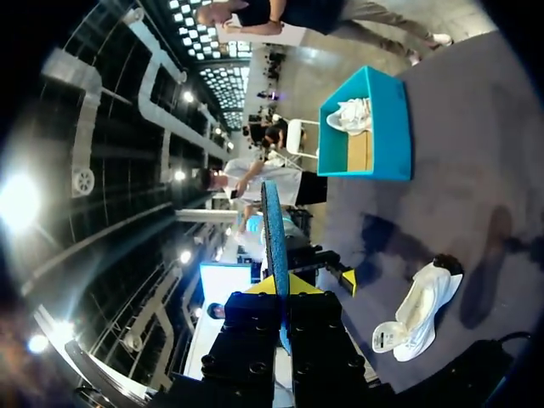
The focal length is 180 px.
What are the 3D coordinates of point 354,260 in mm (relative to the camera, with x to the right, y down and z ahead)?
(283, 206, 656)

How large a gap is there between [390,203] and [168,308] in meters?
6.118

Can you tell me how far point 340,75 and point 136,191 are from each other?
17.471ft

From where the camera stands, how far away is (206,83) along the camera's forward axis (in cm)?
562.0

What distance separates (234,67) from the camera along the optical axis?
5.260 metres

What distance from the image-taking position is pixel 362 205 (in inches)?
24.40

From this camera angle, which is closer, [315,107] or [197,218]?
[315,107]

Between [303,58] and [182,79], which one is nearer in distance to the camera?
[303,58]

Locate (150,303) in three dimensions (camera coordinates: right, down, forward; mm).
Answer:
(-3621, 2559, 3351)

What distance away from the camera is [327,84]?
2.452 meters

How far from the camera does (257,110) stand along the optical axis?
627.5 centimetres

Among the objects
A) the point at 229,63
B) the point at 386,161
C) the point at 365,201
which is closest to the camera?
the point at 386,161

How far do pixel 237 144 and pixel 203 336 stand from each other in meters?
6.973

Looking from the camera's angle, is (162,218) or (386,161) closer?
(386,161)

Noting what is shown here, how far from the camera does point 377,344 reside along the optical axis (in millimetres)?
247

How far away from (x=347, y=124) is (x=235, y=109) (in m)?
7.598

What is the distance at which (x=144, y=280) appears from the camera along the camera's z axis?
11.386ft

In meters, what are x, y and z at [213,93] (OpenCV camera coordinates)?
(-2.985, -4.888, 6.036)

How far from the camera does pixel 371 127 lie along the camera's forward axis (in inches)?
19.29

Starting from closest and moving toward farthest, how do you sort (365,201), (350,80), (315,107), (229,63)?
(350,80) < (365,201) < (315,107) < (229,63)

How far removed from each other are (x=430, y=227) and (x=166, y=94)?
671.1 centimetres

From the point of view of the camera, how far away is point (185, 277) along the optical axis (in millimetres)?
5377

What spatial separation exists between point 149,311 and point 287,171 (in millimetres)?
5024
